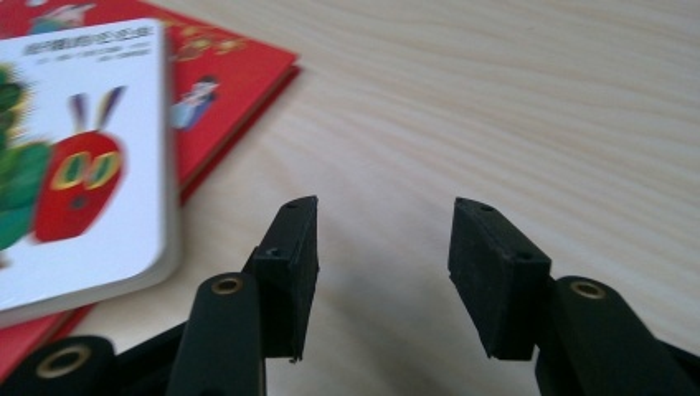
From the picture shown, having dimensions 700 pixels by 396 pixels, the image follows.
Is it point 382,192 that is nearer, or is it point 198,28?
point 382,192

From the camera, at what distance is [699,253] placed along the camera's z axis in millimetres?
119

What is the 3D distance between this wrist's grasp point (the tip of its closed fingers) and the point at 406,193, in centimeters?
2.8

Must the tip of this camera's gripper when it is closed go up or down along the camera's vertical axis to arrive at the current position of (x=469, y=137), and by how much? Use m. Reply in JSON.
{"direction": "up", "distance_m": 0.031}

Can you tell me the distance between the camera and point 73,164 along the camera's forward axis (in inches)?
4.80

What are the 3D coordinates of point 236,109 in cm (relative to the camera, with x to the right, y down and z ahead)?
(-4.6, -3.6, 14.8)

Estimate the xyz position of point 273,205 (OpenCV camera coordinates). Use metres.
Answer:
(-0.029, 0.003, 0.136)

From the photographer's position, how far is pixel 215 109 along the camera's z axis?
0.15 metres

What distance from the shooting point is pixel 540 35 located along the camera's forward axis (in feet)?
0.58

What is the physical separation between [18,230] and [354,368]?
11.1 centimetres

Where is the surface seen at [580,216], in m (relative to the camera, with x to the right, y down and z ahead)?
(0.083, 0.007, 0.128)

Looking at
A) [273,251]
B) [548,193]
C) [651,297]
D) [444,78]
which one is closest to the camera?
[273,251]

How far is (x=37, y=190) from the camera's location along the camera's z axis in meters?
0.12

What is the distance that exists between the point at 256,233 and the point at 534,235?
0.10 m

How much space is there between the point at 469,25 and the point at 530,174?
0.303 ft

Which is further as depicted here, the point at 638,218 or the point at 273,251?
the point at 638,218

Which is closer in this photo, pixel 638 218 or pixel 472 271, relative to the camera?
pixel 472 271

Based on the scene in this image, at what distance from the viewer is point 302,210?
87mm

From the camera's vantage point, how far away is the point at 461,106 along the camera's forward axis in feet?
0.51

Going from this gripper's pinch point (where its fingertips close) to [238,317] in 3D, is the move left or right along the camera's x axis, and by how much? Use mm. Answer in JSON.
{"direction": "left", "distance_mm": 27}

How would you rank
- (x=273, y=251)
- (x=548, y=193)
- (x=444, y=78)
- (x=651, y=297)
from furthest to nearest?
(x=444, y=78) → (x=548, y=193) → (x=651, y=297) → (x=273, y=251)

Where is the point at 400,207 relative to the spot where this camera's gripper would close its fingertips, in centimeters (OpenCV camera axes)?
(1.0, -0.3, 2.1)

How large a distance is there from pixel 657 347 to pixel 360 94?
13.7 centimetres

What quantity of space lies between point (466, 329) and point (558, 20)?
0.17m

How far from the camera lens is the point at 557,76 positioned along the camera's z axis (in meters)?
0.16

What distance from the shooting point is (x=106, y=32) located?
159 millimetres

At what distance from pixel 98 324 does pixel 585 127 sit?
196 mm
